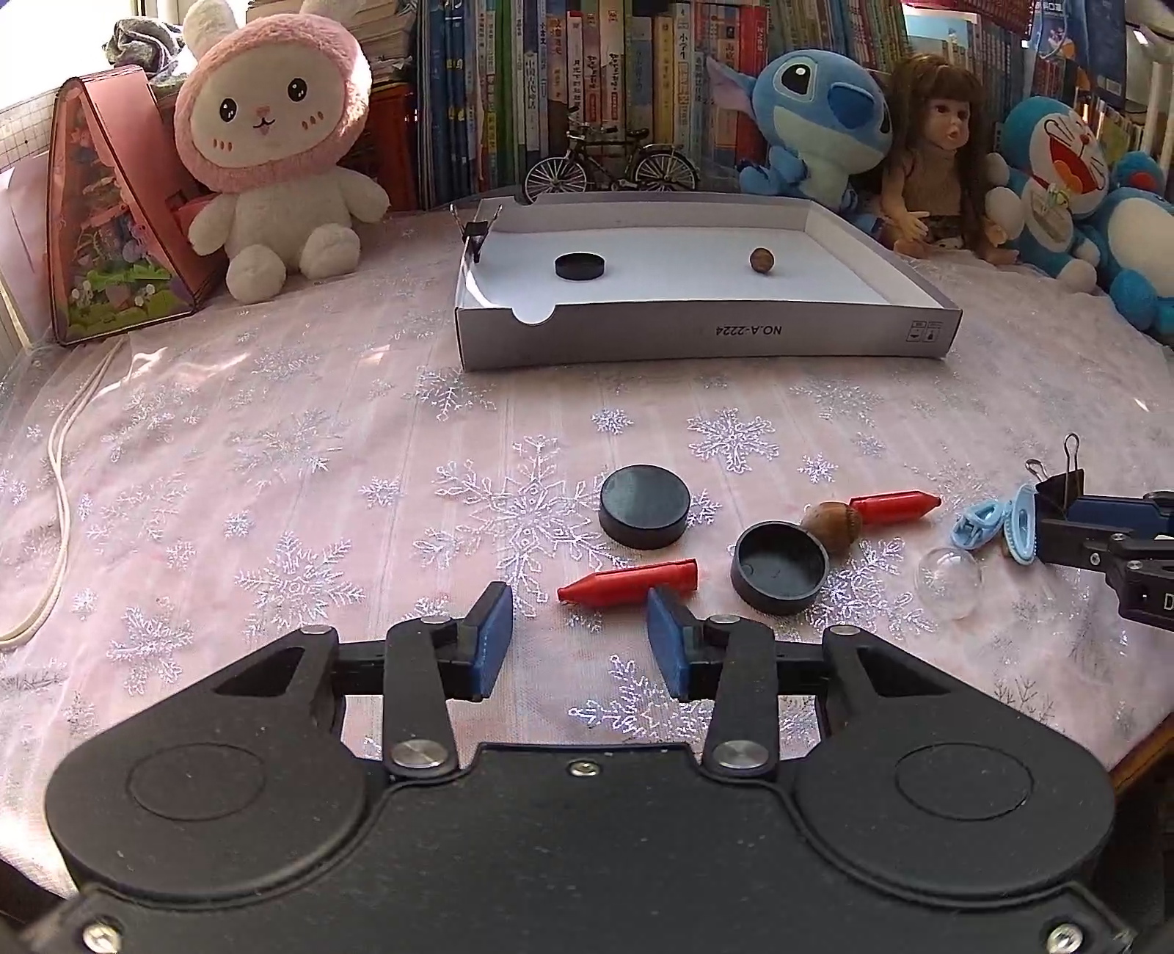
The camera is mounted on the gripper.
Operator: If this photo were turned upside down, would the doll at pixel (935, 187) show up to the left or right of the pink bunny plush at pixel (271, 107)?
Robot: left
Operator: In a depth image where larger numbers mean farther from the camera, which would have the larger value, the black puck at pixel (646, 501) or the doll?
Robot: the doll
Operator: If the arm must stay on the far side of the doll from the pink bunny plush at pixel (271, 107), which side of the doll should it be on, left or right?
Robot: right
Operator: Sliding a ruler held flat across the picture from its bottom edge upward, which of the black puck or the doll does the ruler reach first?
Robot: the black puck
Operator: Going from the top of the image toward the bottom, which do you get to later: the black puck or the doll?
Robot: the black puck
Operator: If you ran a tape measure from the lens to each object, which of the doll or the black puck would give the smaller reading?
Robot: the black puck
